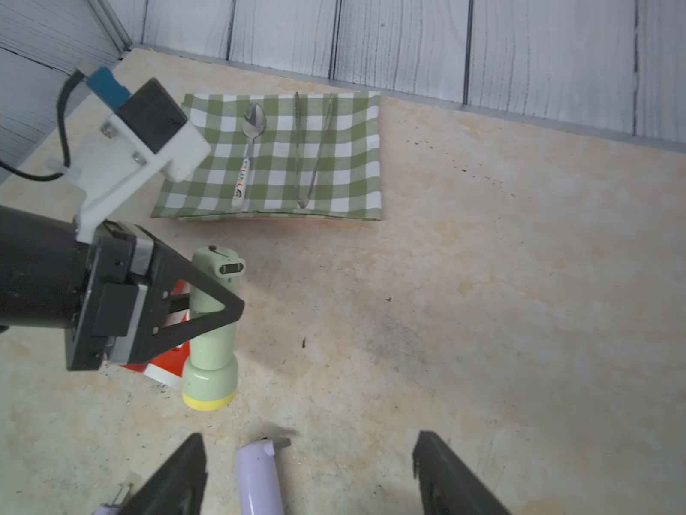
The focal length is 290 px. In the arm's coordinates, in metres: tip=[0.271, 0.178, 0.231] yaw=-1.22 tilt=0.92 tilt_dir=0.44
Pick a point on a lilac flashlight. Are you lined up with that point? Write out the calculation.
Lilac flashlight: at (259, 477)
Going straight down, the gripper lands at: (339, 430)
Gap right in the image ≈ -0.070 m
Gap up in the image ≈ -0.034 m
Image right, in the arm's axes = (cos(yaw), sin(yaw)) = (cos(-1.22), sin(-1.22)) = (0.344, -0.939)
Image up, in the arm's axes = (-sin(yaw), cos(yaw)) = (0.939, 0.344)
Move = gap right × image right + gap up × image up = -0.070 × (0.344, -0.939) + (-0.034) × (0.939, 0.344) = (-0.056, 0.054) m
Target = tip + move = (0.271, 0.178) + (-0.056, 0.054) = (0.215, 0.232) m
Length of the move = √((-0.056)² + 0.054²) = 0.078 m
Lined up (within 0.02 m)? 0.078 ≥ 0.02, so no
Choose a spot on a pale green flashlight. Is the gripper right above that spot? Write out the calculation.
Pale green flashlight: at (209, 356)
Going straight down, the gripper lands at: (339, 430)
Gap right in the image ≈ -0.093 m
Gap up in the image ≈ 0.047 m
Image right, in the arm's axes = (cos(yaw), sin(yaw)) = (cos(-1.22), sin(-1.22)) = (0.344, -0.939)
Image up, in the arm's axes = (-sin(yaw), cos(yaw)) = (0.939, 0.344)
Move = gap right × image right + gap up × image up = -0.093 × (0.344, -0.939) + 0.047 × (0.939, 0.344) = (0.012, 0.103) m
Target = tip + move = (0.271, 0.178) + (0.012, 0.103) = (0.283, 0.281) m
Length of the move = √(0.012² + 0.103²) = 0.104 m
Lined up (within 0.02 m)? 0.104 ≥ 0.02, so no
